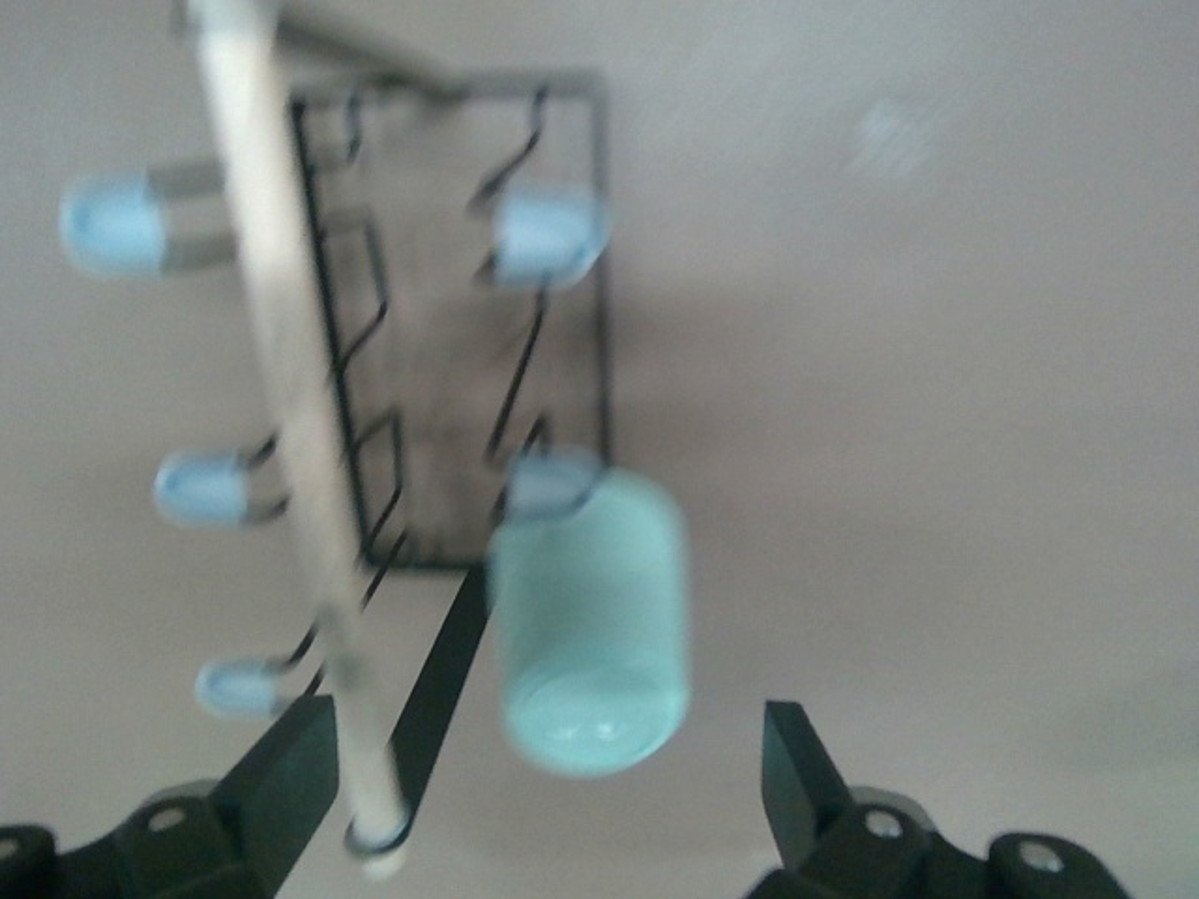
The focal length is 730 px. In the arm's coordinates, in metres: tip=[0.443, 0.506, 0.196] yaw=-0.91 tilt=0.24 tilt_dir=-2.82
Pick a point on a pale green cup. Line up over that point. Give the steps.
Pale green cup: at (585, 628)
Going straight down, the gripper lands at: (582, 584)
Gap right in the picture ≈ 0.002 m
Gap up in the picture ≈ -0.009 m
Picture right, in the arm's axes = (cos(yaw), sin(yaw)) = (cos(-0.91), sin(-0.91)) = (0.614, -0.790)
Picture up, in the arm's axes = (-sin(yaw), cos(yaw)) = (0.790, 0.614)
Move = gap right × picture right + gap up × picture up = 0.002 × (0.614, -0.790) + (-0.009) × (0.790, 0.614) = (-0.006, -0.007) m
Goal = tip + move = (0.443, 0.506) + (-0.006, -0.007) = (0.437, 0.499) m
Distance to move = √((-0.006)² + (-0.007)²) = 0.009 m
Lined up before moving (within 0.02 m)? 0.009 < 0.02, so yes
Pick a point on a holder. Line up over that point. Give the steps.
Holder: at (562, 263)
Going straight down, the gripper lands at: (582, 584)
Gap right in the picture ≈ -0.003 m
Gap up in the picture ≈ 0.094 m
Picture right, in the arm's axes = (cos(yaw), sin(yaw)) = (cos(-0.91), sin(-0.91)) = (0.614, -0.790)
Picture up, in the arm's axes = (-sin(yaw), cos(yaw)) = (0.790, 0.614)
Move = gap right × picture right + gap up × picture up = -0.003 × (0.614, -0.790) + 0.094 × (0.790, 0.614) = (0.072, 0.060) m
Goal = tip + move = (0.443, 0.506) + (0.072, 0.060) = (0.515, 0.566) m
Distance to move = √(0.072² + 0.060²) = 0.094 m
Lined up before moving (within 0.02 m)? 0.094 ≥ 0.02, so no
